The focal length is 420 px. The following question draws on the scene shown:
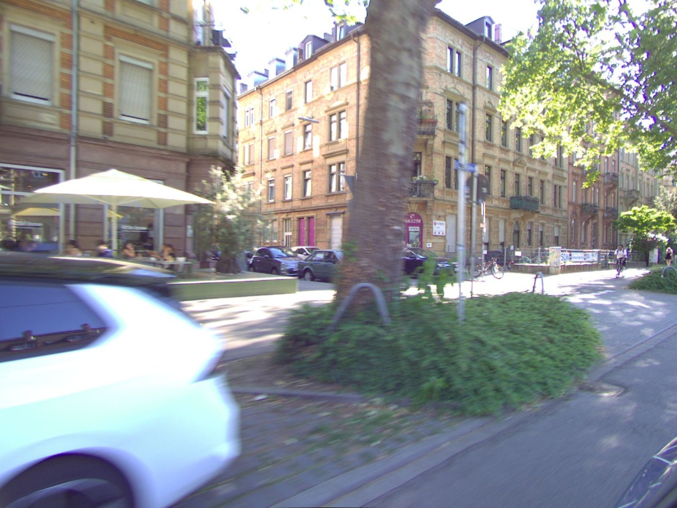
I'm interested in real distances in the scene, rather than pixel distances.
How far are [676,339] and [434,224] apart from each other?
18.8 meters

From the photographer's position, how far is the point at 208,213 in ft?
37.7

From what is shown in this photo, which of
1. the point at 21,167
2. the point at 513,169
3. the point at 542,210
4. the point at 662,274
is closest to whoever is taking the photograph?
the point at 21,167

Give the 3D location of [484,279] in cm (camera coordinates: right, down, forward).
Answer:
(646, 107, 1883)

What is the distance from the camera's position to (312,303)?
16.2ft

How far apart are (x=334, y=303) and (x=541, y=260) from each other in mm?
25324

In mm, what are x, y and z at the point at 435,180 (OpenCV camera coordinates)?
(5651, -4156, 24673)

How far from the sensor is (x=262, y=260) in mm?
20085

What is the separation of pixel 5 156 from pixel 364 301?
498 inches

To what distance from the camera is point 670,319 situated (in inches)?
366

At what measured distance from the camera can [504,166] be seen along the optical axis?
102ft

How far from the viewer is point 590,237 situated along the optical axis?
43.9m

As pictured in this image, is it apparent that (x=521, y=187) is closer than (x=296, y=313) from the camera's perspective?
No

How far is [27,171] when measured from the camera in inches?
508

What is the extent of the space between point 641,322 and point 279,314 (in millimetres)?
7400

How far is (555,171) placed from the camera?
37.9m

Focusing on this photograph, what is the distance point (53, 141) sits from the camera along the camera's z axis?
41.4 feet

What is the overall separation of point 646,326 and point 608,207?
46801 millimetres

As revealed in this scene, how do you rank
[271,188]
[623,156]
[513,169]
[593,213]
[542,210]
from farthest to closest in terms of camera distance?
[623,156], [593,213], [271,188], [542,210], [513,169]

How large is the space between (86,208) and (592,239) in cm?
4623

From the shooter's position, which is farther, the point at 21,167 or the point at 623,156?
the point at 623,156

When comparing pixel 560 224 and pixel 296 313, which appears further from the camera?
pixel 560 224

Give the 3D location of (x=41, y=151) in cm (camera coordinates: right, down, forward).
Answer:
(-902, -299, 1250)
